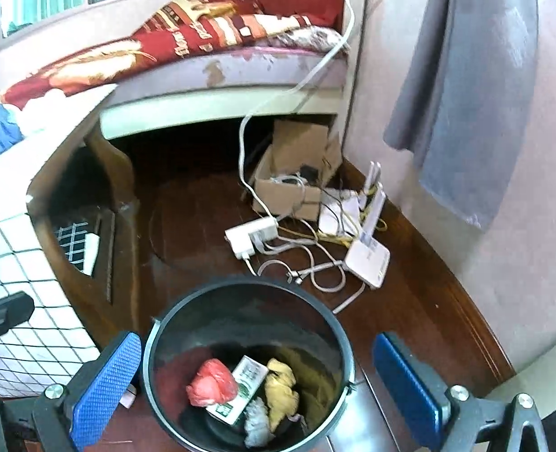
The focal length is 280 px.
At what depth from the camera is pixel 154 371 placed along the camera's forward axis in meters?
0.257

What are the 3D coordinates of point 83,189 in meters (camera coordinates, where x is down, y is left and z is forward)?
(-0.126, 0.586, 0.687)

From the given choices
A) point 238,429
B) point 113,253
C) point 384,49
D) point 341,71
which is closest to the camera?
point 238,429

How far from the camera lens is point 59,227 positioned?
62.3cm

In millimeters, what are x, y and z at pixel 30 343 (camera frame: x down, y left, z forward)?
(150, 334, 235)

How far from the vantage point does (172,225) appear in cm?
79.8

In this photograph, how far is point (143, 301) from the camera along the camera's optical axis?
0.582 metres

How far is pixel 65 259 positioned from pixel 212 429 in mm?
369

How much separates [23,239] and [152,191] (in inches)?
31.67

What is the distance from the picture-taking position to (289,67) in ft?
2.417

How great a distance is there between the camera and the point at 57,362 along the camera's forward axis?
0.265m

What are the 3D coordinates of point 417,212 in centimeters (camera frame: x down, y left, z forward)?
(-4.7, -40.5, 73.4)

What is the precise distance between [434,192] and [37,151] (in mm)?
610

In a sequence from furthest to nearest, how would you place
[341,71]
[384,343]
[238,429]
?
[341,71] → [238,429] → [384,343]

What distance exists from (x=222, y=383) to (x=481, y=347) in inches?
24.56

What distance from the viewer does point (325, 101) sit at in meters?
0.869

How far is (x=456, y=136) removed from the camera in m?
0.379

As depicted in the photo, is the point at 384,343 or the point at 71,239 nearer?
the point at 384,343

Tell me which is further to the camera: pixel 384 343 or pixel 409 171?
pixel 409 171

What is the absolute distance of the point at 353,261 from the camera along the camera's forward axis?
26.34 inches

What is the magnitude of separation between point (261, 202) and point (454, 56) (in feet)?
2.069

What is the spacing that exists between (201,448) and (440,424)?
0.785ft

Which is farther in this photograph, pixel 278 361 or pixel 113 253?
pixel 113 253
